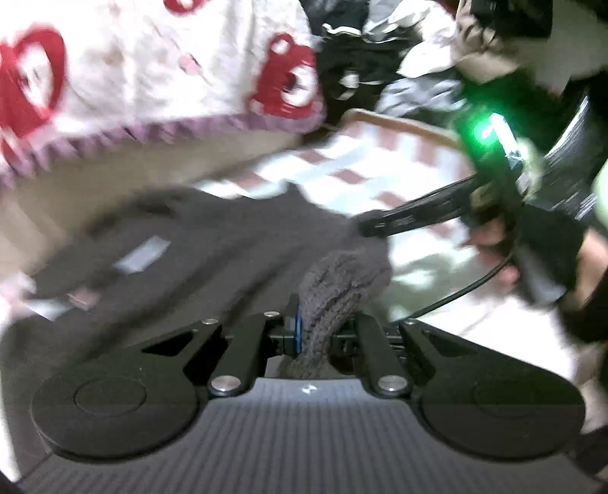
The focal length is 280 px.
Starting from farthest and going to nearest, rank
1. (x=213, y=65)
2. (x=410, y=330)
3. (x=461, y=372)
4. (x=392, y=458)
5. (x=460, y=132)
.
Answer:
(x=213, y=65)
(x=460, y=132)
(x=410, y=330)
(x=461, y=372)
(x=392, y=458)

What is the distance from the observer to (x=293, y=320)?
10.3cm

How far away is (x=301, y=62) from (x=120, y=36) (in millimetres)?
400

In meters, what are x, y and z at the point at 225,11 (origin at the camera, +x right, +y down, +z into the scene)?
(-0.149, -0.399, 0.381)

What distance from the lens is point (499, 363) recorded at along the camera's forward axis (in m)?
0.057

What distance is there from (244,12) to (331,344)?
1.822ft

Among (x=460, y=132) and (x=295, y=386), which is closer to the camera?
(x=295, y=386)

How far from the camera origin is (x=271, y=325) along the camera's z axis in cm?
10.1

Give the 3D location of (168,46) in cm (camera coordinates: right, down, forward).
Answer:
(-24.5, -32.5, 37.2)

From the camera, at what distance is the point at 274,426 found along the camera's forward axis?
46mm

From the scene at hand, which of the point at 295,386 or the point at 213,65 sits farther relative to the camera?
the point at 213,65

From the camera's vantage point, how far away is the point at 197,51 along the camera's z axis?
0.406 metres

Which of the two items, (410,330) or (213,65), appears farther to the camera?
(213,65)

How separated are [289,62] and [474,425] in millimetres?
655

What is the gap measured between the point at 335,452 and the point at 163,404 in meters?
0.037

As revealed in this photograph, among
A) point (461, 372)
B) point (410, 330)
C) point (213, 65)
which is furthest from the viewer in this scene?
point (213, 65)

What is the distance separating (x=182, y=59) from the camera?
40.0 centimetres

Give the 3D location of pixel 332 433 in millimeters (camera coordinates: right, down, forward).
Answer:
(5, 39, 44)

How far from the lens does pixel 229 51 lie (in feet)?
1.430

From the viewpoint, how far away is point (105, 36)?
0.284 m

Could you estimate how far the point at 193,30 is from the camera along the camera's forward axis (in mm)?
376

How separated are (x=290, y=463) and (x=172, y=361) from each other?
43 millimetres

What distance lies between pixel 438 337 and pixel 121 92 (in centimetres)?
54.6
